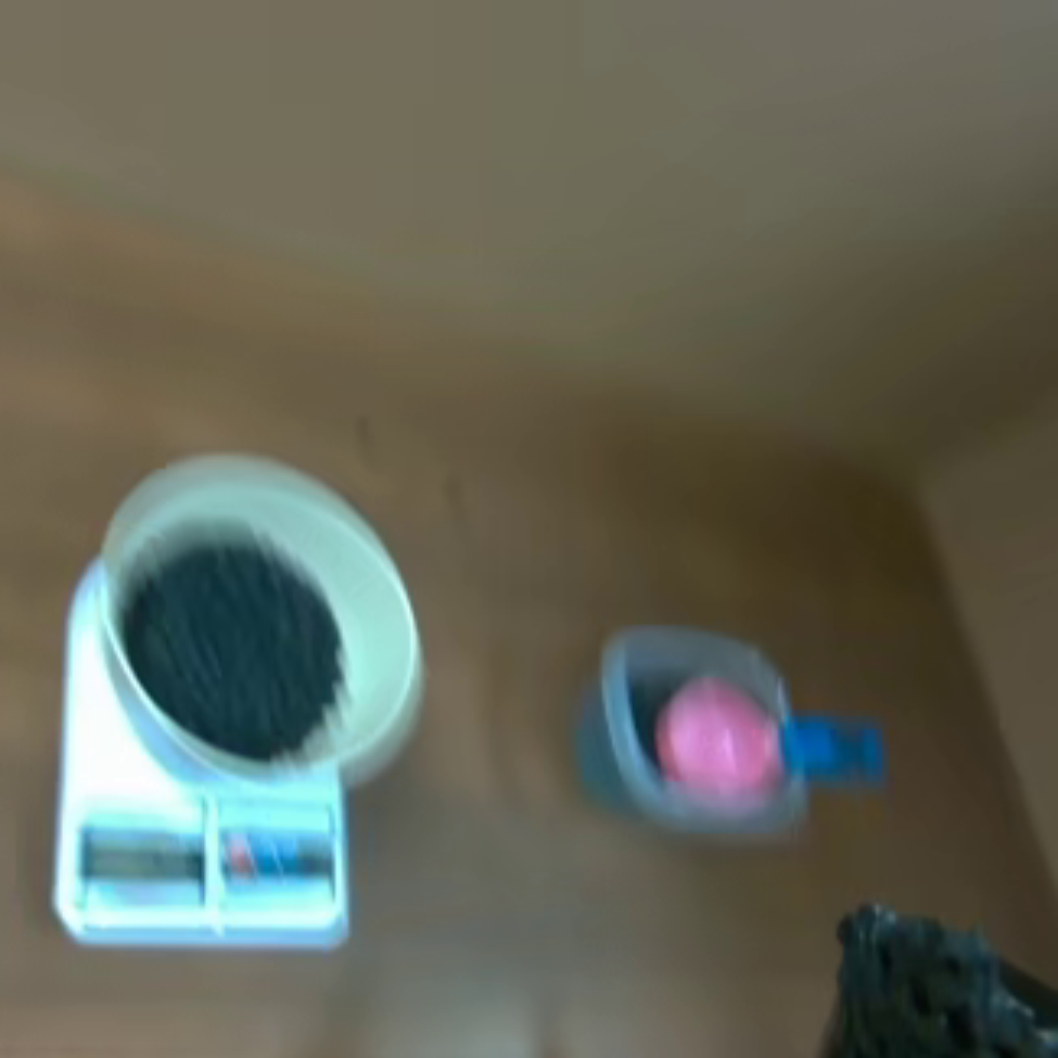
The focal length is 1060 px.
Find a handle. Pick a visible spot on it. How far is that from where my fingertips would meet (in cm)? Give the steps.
Where the fingertips would meet: at (368, 961), depth ≈ 9.5 cm
Handle: at (825, 747), depth ≈ 69.3 cm
Ahead = object depth - fingertip depth = 69.3 - 9.5 = 59.8 cm
Right of the fingertips ≈ 29.5 cm
Down from the fingertips ≈ 7.1 cm
Straight-line distance = √(ahead² + right² + down²) = √(59.8² + 29.5² + 7.1²) = 67.1 cm
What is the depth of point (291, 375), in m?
0.720
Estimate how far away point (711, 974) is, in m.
0.676
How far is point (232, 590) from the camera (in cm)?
56.4
